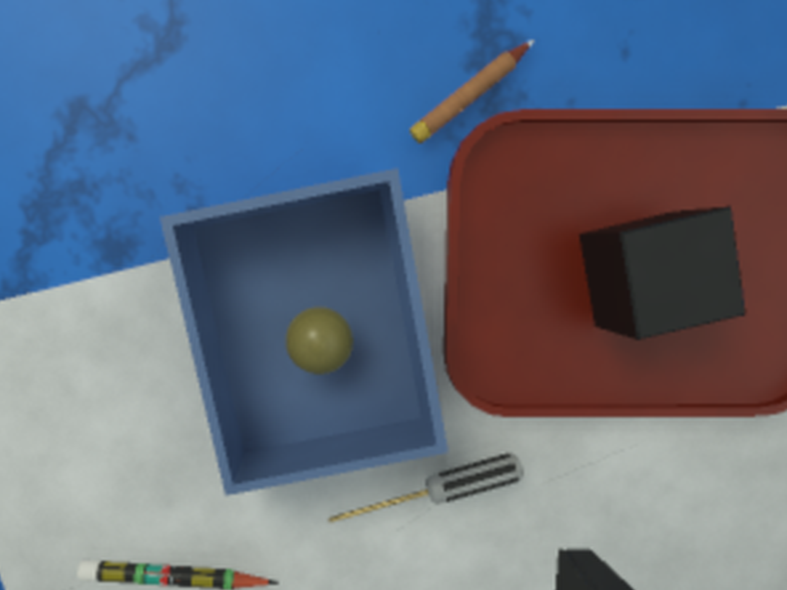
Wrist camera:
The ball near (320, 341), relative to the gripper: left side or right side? Right.
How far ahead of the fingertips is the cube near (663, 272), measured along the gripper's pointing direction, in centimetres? 26 centimetres.
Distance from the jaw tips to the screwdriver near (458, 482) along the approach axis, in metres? 0.31 metres.
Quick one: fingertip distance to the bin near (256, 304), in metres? 0.33 metres.
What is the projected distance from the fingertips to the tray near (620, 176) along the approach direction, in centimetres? 32 centimetres.
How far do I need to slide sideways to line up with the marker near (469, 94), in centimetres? Right: 11 centimetres.
